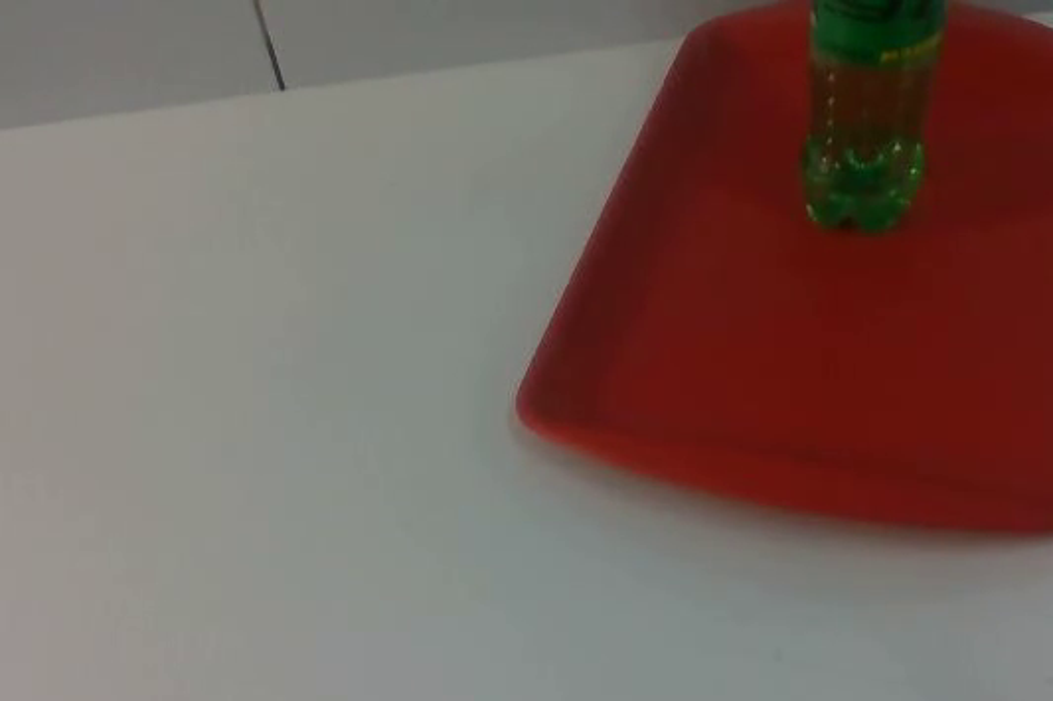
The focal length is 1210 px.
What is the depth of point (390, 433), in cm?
53.8
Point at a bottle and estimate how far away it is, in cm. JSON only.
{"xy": [876, 48], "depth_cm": 52.7}
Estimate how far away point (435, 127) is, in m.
0.691
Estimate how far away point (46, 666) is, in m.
0.466
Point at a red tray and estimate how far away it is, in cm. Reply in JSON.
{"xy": [923, 374], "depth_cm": 54.5}
